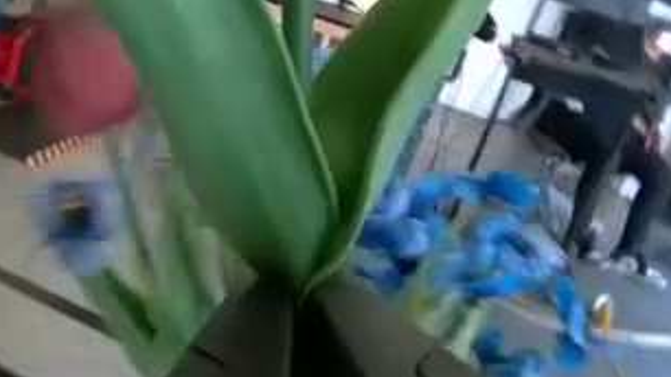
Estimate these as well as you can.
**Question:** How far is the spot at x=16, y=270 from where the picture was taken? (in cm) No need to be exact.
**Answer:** about 208 cm

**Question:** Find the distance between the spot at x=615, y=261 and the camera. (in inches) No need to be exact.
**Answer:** about 156 in

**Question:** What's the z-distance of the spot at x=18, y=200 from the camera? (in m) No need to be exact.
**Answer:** about 2.47 m

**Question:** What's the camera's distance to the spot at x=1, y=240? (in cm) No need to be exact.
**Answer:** about 220 cm

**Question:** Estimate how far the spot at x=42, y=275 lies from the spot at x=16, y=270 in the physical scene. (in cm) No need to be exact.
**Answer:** about 8 cm

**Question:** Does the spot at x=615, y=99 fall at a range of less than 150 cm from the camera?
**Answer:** no

